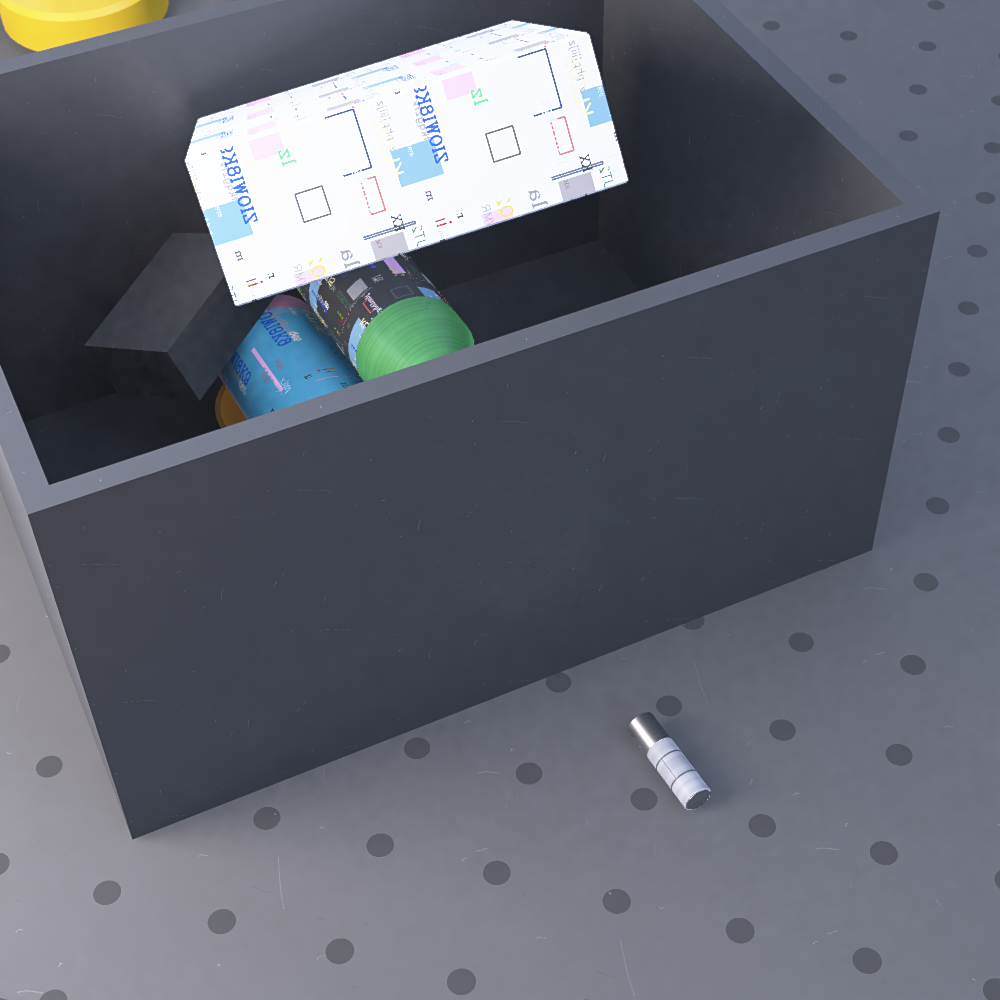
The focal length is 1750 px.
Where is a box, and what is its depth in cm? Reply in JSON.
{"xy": [402, 155], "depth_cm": 70.9}
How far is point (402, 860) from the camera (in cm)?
79.2
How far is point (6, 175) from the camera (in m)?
0.88
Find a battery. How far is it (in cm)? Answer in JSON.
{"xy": [669, 761], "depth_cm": 80.9}
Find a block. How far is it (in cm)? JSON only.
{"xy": [174, 324], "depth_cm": 86.8}
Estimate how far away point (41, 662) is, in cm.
87.4
